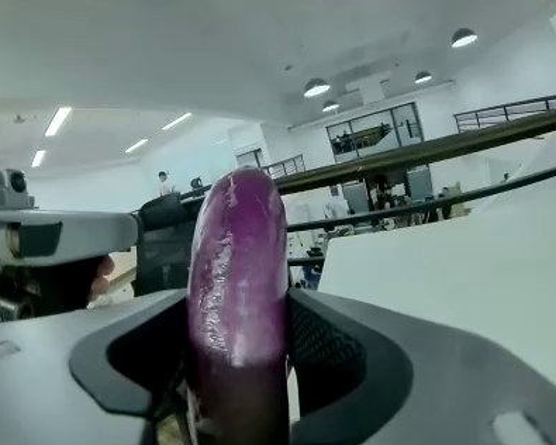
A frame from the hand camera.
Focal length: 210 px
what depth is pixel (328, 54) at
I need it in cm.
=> 393.1 centimetres
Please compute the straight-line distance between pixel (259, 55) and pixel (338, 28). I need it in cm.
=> 173.4 centimetres
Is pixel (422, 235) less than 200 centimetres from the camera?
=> yes
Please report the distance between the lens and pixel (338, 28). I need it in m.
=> 3.125 metres
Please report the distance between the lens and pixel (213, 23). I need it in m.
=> 2.018 metres
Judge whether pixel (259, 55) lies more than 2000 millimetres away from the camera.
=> yes
